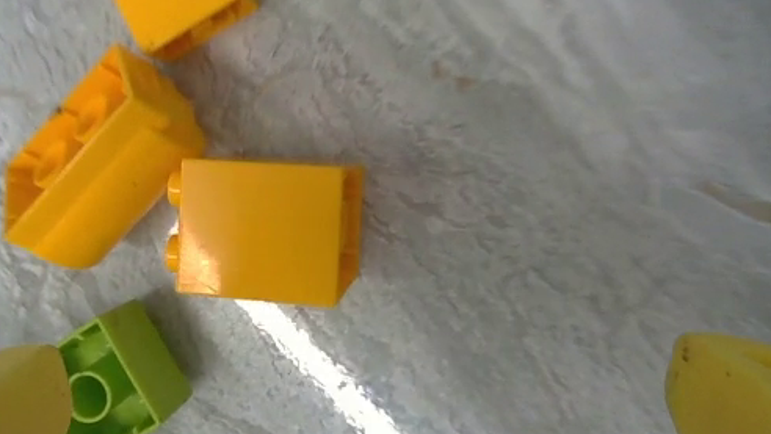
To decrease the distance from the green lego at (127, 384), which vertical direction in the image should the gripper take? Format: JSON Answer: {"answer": "down"}
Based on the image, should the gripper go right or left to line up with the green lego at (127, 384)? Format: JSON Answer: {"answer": "left"}
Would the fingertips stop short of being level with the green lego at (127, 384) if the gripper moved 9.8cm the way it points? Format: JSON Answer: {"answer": false}
